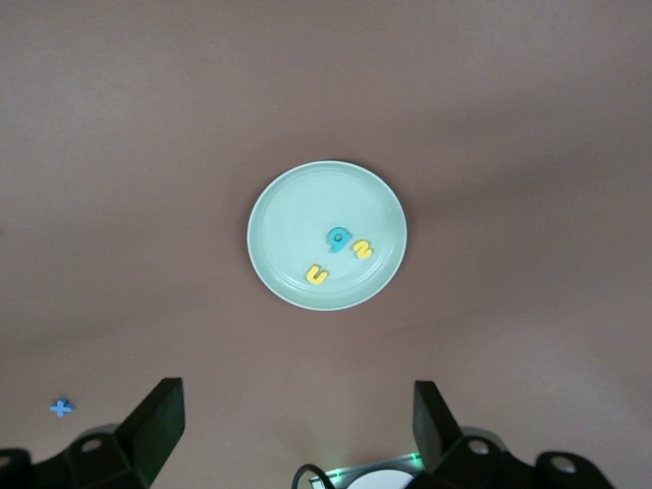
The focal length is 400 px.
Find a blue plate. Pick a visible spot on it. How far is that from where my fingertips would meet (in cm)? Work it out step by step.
Where the fingertips would meet: at (302, 389), depth ≈ 16.4 cm
Blue plate: at (327, 231), depth ≈ 50.8 cm
Ahead = object depth − fingertip depth = 50.8 − 16.4 = 34.4 cm
Right of the fingertips ≈ 1.0 cm
Down from the fingertips ≈ -7.8 cm
Straight-line distance = √(ahead² + right² + down²) = √(34.4² + 1.0² + (-7.8)²) = 35.3 cm
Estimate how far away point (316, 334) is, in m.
0.57
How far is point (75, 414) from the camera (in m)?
0.60
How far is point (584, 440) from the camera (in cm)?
68.1
